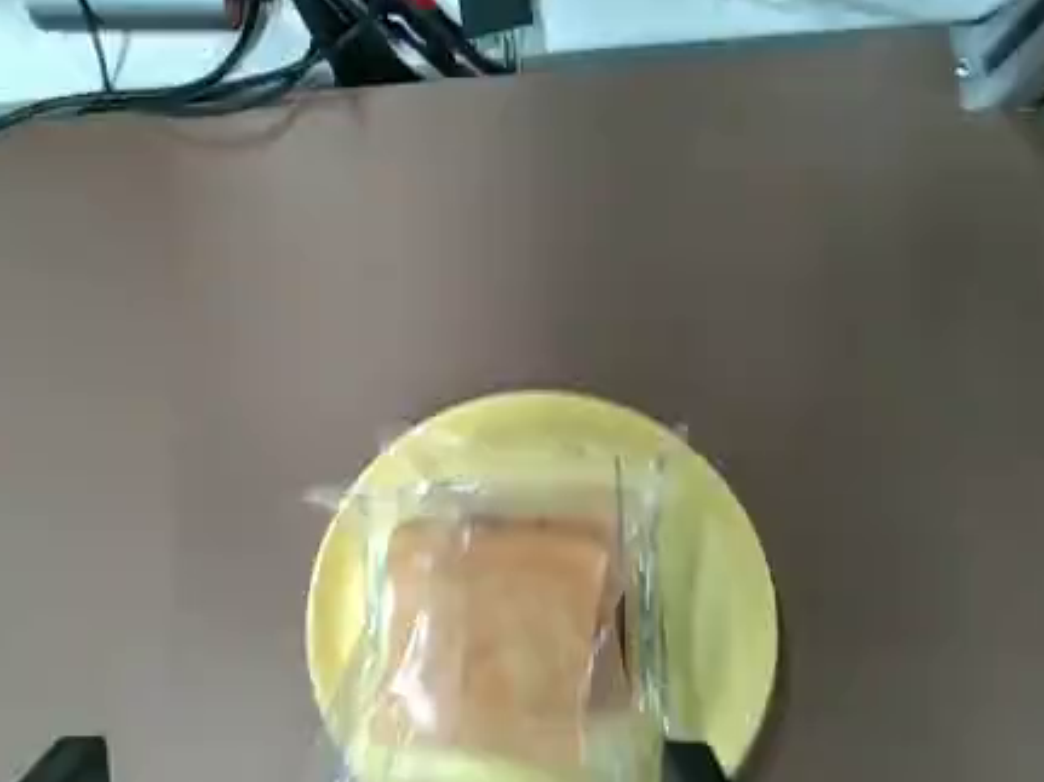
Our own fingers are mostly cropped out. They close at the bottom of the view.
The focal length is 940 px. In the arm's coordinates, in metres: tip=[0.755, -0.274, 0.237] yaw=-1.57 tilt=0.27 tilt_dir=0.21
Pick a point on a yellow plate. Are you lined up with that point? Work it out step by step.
Yellow plate: at (744, 582)
Going straight down, the gripper lands at: (452, 667)
Offset right in the picture: about 0.113 m
Offset up in the picture: about 0.029 m
Picture right, in the arm's axes = (cos(yaw), sin(yaw)) = (cos(-1.57), sin(-1.57)) = (0.001, -1.000)
Picture up, in the arm's axes = (-sin(yaw), cos(yaw)) = (1.000, 0.001)
Move = offset right * picture right + offset up * picture up = 0.113 * (0.001, -1.000) + 0.029 * (1.000, 0.001) = (0.029, -0.113) m
Goal = tip + move = (0.755, -0.274) + (0.029, -0.113) = (0.784, -0.387) m
Distance to move = sqrt(0.029^2 + (-0.113)^2) = 0.117 m
Lined up (within 0.02 m)? 0.117 >= 0.02, so no
